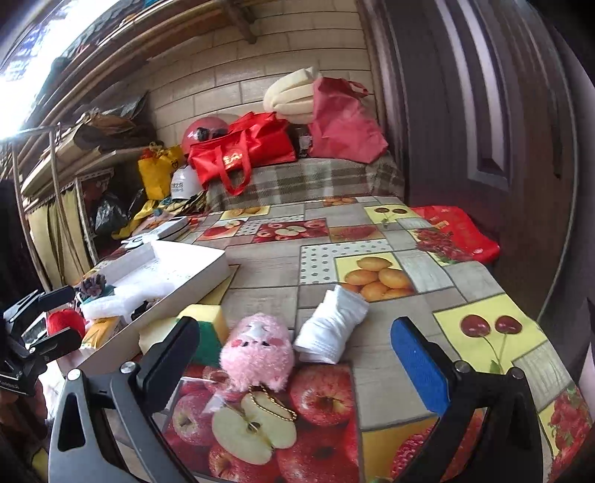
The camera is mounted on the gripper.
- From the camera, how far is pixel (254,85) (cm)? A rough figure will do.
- Approximately 93 cm.
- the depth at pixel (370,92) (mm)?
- Approximately 863 mm.
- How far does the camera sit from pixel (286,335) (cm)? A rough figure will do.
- 19 cm.
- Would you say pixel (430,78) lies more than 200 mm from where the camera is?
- yes
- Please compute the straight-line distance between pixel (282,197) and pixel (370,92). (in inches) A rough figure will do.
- Best guess: 28 in.
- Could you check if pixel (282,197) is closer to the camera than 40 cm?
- no
